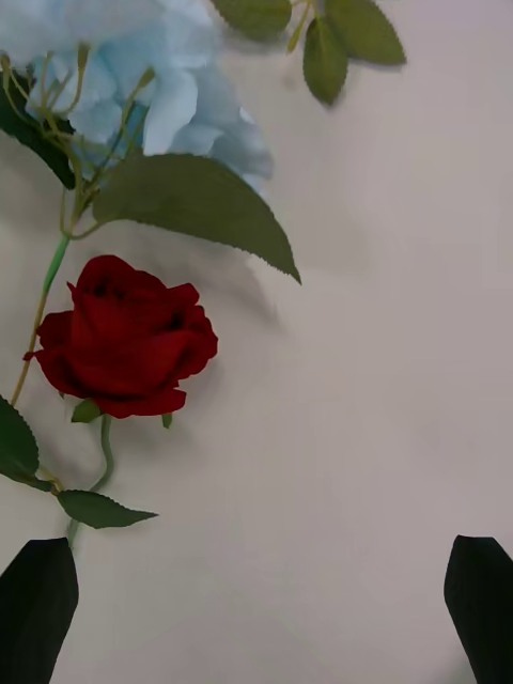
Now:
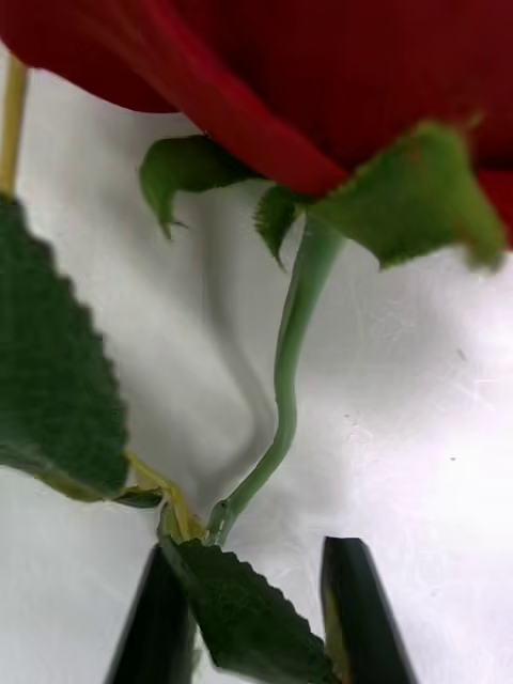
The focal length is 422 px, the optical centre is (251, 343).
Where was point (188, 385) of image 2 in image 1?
[80, 447]
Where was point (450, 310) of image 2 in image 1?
[182, 423]
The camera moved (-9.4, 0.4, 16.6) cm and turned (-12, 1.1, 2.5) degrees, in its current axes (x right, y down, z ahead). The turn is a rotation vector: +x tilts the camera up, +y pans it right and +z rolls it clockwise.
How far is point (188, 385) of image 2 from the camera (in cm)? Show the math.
Same point in image 1: (80, 447)
Lens distortion: small
Corrected for the turn = (80, 447) rotated by (12, -1.1, -2.5) degrees = (79, 364)
Parallax in x = 79 − 188 = -109 px
Pixels from centre = 79 − 251 = -172 px
Depth = (focal length × move right − pixels from centre × move ahead) ÷ parallax = (422 × (-9.4) − (-172) × 16.6) ÷ (-109) = (-3966.8 − (-2855.2)) ÷ (-109) = -1111.6 ÷ (-109) = 10.2 cm
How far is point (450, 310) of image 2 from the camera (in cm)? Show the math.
Same point in image 1: (182, 423)
Lens distortion: small
Corrected for the turn = (182, 423) rotated by (12, -1.1, -2.5) degrees = (177, 337)
Parallax in x = 177 − 450 = -273 px
Pixels from centre = 177 − 251 = -74 px
Depth = (focal length × move right − pixels from centre × move ahead) ÷ parallax = (422 × (-9.4) − (-74) × 16.6) ÷ (-273) = (-3966.8 − (-1228.4)) ÷ (-273) = -2738.4 ÷ (-273) = 10.0 cm
